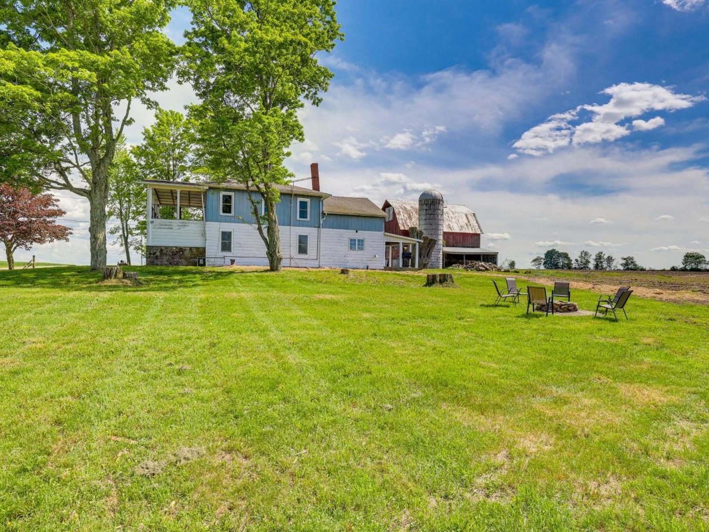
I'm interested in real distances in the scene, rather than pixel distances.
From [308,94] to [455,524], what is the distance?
25575 mm

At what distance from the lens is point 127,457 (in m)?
3.12

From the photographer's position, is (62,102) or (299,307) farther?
(62,102)

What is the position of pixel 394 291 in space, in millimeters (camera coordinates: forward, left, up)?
(17189, -1825, -1242)

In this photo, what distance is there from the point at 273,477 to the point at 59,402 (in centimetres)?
308

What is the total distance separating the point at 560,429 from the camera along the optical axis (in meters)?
4.30

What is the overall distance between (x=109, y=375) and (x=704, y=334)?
14.1 meters

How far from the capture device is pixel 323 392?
4871 millimetres

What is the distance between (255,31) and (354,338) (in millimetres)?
19027

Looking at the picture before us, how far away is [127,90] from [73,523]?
784 inches

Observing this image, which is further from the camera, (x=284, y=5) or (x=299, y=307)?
(x=284, y=5)

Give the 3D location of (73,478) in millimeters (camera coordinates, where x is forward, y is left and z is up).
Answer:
(2783, 2394, -1811)

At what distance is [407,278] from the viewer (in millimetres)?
22950

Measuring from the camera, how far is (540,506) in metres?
2.95

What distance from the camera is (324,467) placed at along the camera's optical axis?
126 inches

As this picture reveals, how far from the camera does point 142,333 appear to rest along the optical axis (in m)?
7.29

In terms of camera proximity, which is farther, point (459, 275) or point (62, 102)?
point (459, 275)

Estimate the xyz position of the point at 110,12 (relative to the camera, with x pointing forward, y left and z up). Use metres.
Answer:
(16.84, 11.97, 12.36)

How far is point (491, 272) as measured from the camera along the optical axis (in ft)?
111

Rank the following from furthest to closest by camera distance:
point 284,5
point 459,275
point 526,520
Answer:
point 459,275 > point 284,5 > point 526,520

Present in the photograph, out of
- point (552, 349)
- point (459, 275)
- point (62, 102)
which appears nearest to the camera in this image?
point (552, 349)

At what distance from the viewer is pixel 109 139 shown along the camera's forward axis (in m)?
18.5

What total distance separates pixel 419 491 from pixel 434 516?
262 millimetres
